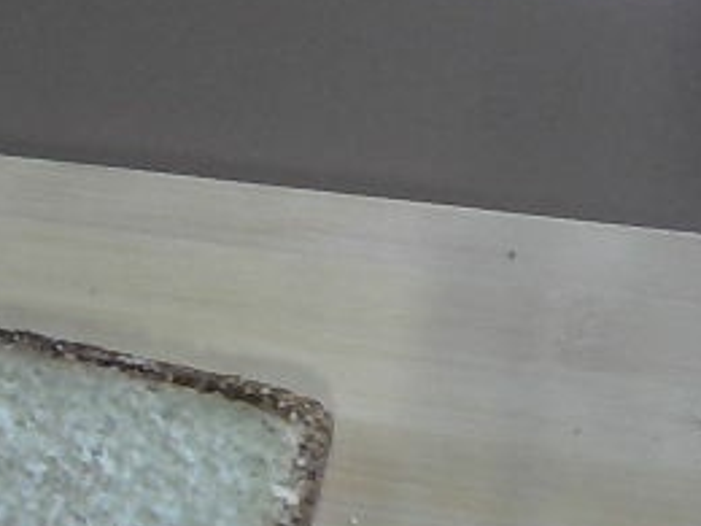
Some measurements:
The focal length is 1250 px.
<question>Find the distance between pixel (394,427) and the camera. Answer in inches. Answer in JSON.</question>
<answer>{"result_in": 12.0}</answer>
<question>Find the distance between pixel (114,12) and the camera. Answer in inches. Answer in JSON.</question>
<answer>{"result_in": 14.0}</answer>
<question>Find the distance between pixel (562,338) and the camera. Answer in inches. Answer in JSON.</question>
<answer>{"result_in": 11.6}</answer>
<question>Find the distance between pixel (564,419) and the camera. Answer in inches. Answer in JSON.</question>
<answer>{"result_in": 11.5}</answer>
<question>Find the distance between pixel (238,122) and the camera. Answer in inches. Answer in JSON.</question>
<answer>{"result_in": 13.4}</answer>
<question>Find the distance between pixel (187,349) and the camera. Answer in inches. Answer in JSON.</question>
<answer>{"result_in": 12.8}</answer>
